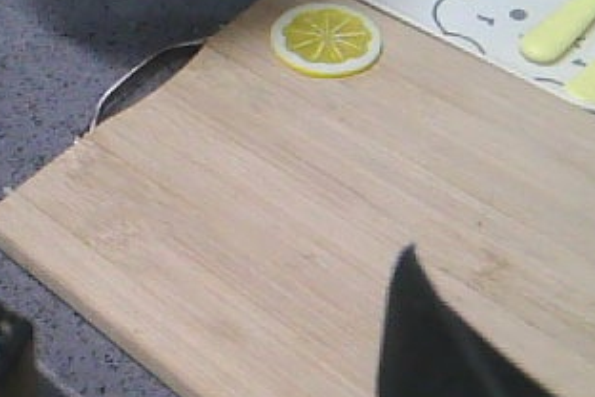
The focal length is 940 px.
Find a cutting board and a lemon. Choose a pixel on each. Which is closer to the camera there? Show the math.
Cutting board: pixel (229, 222), depth: about 41.4 cm
Lemon: pixel (327, 41), depth: about 49.3 cm
Depths: 41.4 < 49.3
Closer to the camera: cutting board
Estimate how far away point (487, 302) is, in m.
0.383
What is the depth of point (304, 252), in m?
0.402
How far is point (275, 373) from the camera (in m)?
0.362
